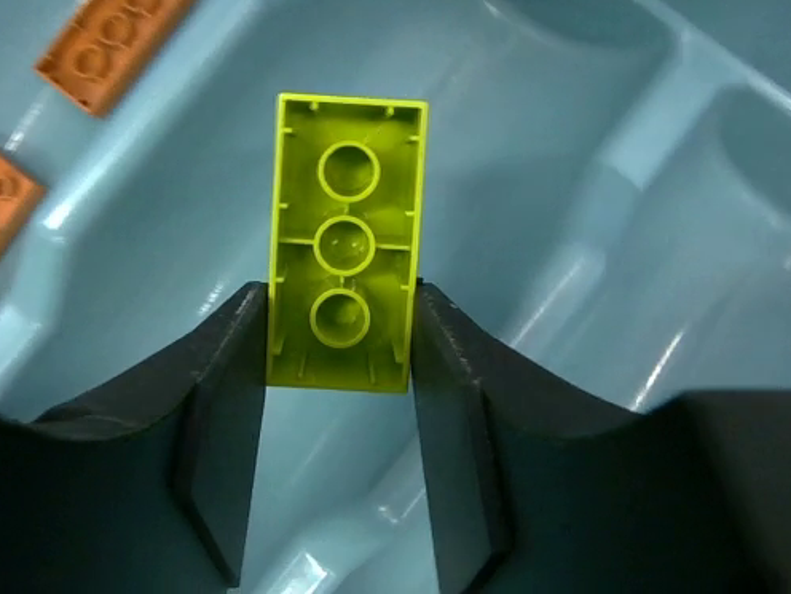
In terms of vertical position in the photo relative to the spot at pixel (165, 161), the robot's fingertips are further down.
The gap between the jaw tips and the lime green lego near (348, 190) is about 1 inch.
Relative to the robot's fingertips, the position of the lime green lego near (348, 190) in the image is higher.
